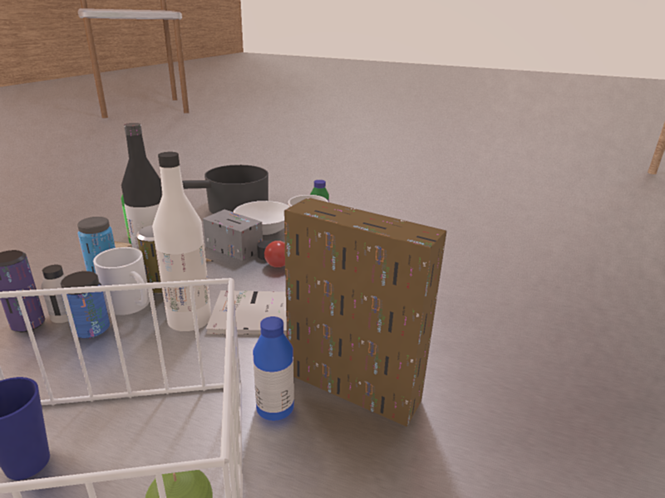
From this vantage point, how far off is the mug @ (x=123, y=276)?
(A) 1.370 meters
(B) 2.251 meters
(C) 0.834 meters
(D) 0.508 meters
=> C
So which is further, the can @ (x=17, y=280) or the box @ (x=233, y=234)?
(A) the can
(B) the box
=> B
Does the gap between the lens and the bottle @ (x=179, y=249) exceed 0.4 meters?
(A) Yes
(B) No
=> A
Which object, the surface at (x=591, y=222) or the surface at (x=211, y=228), has more distance to the camera?
(A) the surface at (x=211, y=228)
(B) the surface at (x=591, y=222)
=> B
How far is the surface at (x=45, y=414) from me, looking through this camera?
(A) 0.654 meters
(B) 0.256 meters
(C) 0.409 meters
=> A
Give the range difference of the surface at (x=378, y=175) relative to the surface at (x=347, y=366).
(A) 0.955 meters
(B) 1.800 meters
=> A
